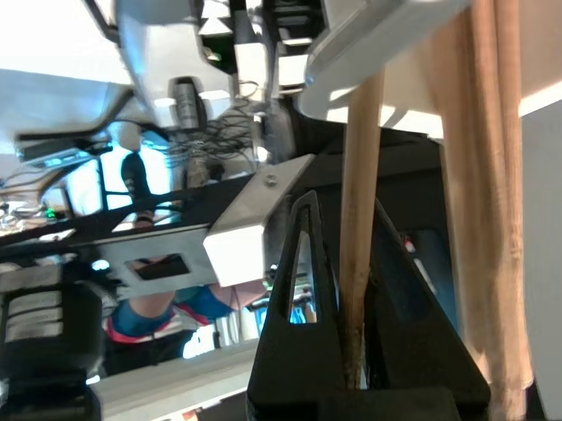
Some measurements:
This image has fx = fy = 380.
Question: What's the camera depth reading for the surface at 79,393? Measure in centimeters. A rough figure will do. Just the number.
Answer: 33

Question: What's the camera depth reading for the surface at 402,159? Measure in centimeters. A rough figure will do. Just the number.
Answer: 37

Question: What's the camera depth reading for the surface at 271,219? Measure in centimeters. A rough figure will do. Just the number.
Answer: 35

